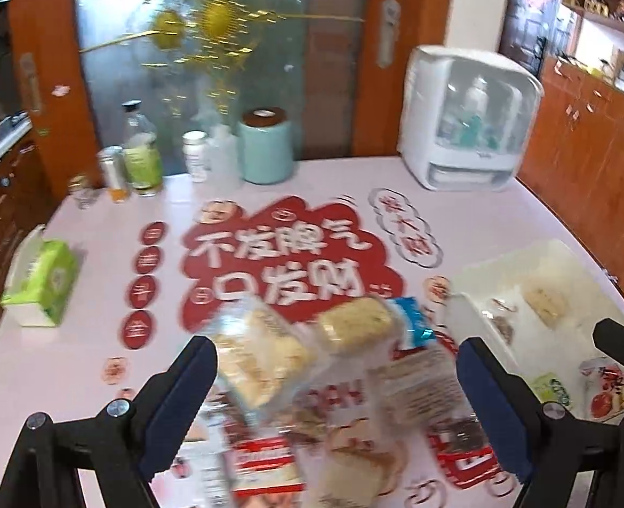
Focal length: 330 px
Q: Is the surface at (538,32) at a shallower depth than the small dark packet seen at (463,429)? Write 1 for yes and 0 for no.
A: 0
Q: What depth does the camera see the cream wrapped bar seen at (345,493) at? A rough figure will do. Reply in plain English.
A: The photo places the cream wrapped bar seen at (345,493) at a depth of 25 centimeters.
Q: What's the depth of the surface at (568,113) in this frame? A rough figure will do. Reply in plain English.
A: The depth of the surface at (568,113) is 140 centimeters.
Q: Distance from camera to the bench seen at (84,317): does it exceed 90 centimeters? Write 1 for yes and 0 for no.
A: 0
